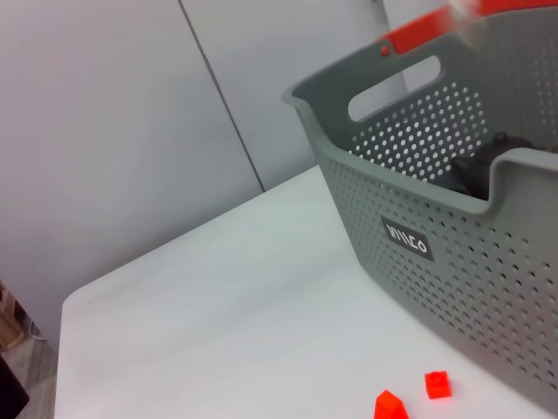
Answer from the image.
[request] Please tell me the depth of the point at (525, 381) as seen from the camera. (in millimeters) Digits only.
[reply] 326
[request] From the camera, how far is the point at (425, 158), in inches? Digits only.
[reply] 21.6
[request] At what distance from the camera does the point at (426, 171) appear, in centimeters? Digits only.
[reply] 55.5
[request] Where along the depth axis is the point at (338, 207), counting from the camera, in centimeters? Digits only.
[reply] 47.1
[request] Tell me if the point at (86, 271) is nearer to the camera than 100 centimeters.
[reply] yes
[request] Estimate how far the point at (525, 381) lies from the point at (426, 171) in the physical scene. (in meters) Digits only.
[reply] 0.271
